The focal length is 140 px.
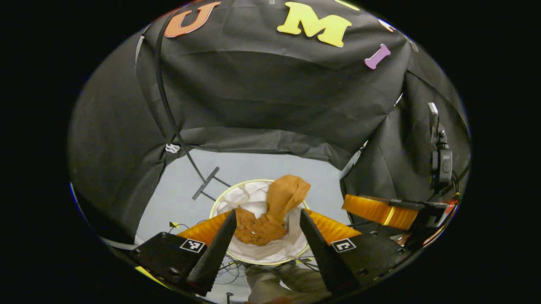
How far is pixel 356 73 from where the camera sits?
440 mm

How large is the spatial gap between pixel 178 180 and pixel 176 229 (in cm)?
39.0

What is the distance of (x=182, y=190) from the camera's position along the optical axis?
2.358 feet

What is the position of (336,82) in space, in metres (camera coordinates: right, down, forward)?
(0.324, -0.395, 0.514)

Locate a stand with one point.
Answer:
[206,183]

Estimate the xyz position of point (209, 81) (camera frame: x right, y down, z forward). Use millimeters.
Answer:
(-297, -398, 514)

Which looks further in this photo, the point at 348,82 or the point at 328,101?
the point at 328,101

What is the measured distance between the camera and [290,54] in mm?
411

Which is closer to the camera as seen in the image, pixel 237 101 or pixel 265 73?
pixel 265 73

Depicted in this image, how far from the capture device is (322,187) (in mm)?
876

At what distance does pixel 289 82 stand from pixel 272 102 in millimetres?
148

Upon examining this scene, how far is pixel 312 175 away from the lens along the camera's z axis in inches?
36.77

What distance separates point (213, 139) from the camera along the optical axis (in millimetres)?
913

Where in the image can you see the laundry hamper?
(270,253)

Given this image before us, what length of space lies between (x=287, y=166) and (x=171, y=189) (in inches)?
33.74

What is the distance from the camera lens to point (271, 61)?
1.454ft

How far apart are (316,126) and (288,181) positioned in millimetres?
534

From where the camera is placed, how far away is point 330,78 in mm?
500

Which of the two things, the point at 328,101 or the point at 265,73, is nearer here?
the point at 265,73

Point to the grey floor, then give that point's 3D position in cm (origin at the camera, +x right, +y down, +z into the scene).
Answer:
(186, 190), at (-55.5, 27.4, 72.8)
